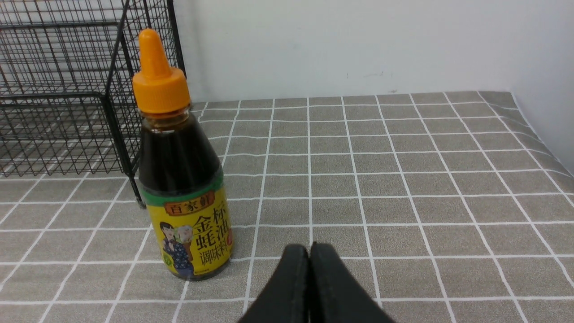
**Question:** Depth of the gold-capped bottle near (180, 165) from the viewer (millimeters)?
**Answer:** 265mm

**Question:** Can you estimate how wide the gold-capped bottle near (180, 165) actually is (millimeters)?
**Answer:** 48mm

